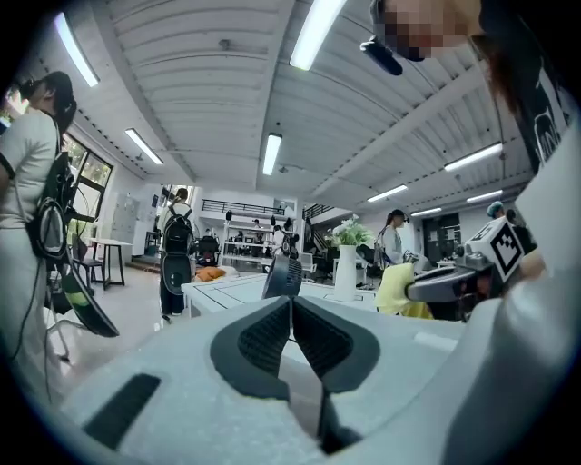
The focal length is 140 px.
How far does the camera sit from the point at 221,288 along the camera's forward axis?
559 mm

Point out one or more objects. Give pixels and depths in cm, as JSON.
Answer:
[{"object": "fan", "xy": [283, 276], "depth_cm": 32.9}, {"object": "cloth", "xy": [398, 289], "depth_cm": 15.7}]

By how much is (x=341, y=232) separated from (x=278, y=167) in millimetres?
3038

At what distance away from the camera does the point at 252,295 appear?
1.752 ft

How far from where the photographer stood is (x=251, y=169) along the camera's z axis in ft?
10.40

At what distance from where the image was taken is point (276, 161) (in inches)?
113.95

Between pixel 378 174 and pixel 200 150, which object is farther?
pixel 378 174

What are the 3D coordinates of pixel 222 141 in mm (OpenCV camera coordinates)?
(-1278, -1658, 2179)

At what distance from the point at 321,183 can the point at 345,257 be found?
3604 mm

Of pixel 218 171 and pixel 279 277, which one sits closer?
pixel 279 277

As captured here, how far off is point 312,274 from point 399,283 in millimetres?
4269

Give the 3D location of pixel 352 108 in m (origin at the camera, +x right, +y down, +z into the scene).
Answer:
(0.853, -1.660, 1.430)

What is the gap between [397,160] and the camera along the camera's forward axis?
88.46 inches

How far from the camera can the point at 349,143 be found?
2.11 metres

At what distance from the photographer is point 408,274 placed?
0.16 metres

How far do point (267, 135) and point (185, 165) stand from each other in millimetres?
2370

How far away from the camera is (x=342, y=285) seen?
0.53m

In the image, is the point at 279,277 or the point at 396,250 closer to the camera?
the point at 279,277
